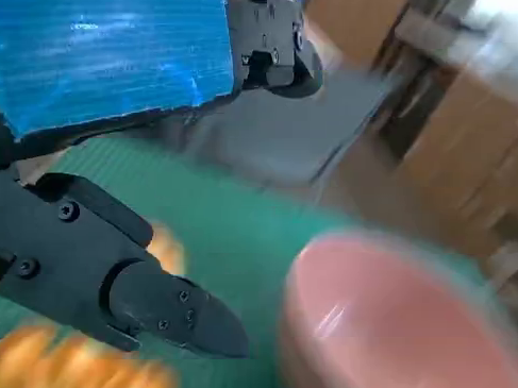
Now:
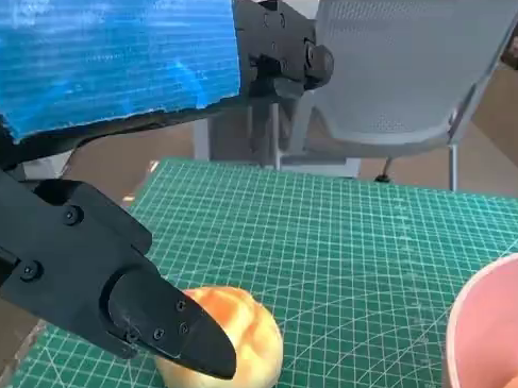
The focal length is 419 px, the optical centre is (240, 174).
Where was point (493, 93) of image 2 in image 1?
[354, 155]
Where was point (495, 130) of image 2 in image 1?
[349, 185]
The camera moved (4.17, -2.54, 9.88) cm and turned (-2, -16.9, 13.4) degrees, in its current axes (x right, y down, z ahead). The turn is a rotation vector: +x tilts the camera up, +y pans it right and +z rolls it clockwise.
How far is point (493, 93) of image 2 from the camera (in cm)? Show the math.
Match in image 1: (354, 155)
Lens distortion: small
With the camera's turn undone = (354, 155) rotated by (2, 16.9, -13.4) degrees = (492, 91)
Shift in y = 91 − 93 = -2 px, too small to triangulate
Depth by eye ≈ 225.1 cm
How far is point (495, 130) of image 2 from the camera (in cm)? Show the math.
Match in image 1: (349, 185)
Lens distortion: small
With the camera's turn undone = (349, 185) rotated by (2, 16.9, -13.4) degrees = (493, 126)
Shift in y = 126 − 130 = -4 px, too small to triangulate
Depth by eye ≈ 188.7 cm
